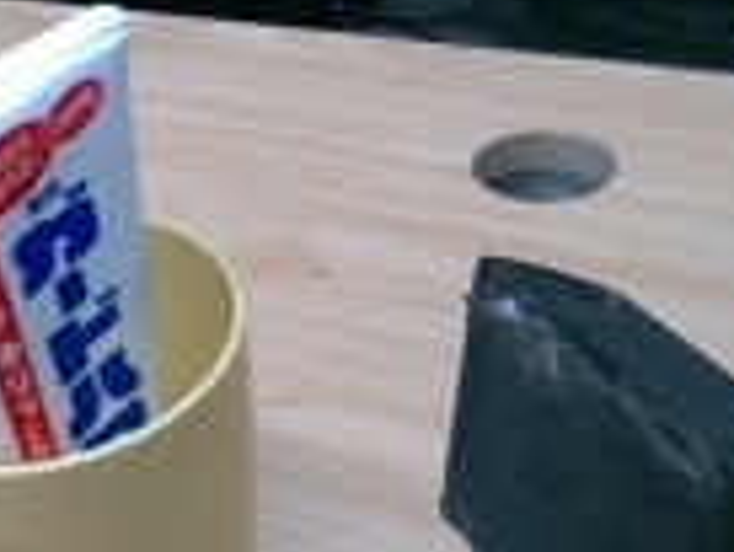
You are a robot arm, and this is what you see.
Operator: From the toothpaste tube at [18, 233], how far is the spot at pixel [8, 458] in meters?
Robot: roughly 0.048 m
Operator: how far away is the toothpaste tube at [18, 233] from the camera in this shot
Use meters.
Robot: roughly 0.203 m
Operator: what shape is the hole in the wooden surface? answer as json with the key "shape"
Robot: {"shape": "round"}
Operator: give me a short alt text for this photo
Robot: toothpaste tube in a pale yellow cup on a wooden table
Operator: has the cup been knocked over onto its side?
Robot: no, it's upright
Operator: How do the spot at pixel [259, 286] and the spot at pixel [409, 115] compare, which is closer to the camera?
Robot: the spot at pixel [259, 286]
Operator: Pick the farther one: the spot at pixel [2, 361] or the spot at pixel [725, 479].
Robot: the spot at pixel [2, 361]
